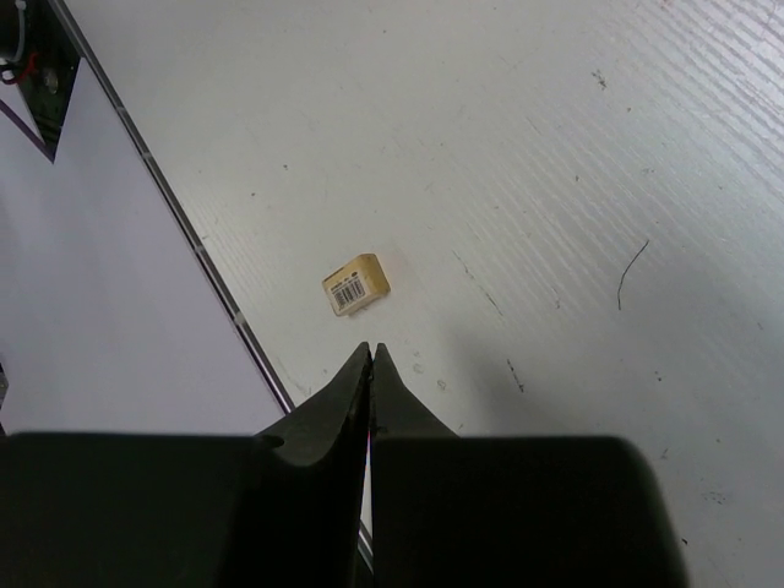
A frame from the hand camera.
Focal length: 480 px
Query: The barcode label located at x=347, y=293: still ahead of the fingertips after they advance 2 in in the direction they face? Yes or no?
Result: yes
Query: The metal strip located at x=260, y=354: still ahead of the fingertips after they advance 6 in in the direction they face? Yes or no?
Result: no
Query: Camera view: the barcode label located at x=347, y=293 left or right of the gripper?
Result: left
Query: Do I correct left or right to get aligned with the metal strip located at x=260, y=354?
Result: left
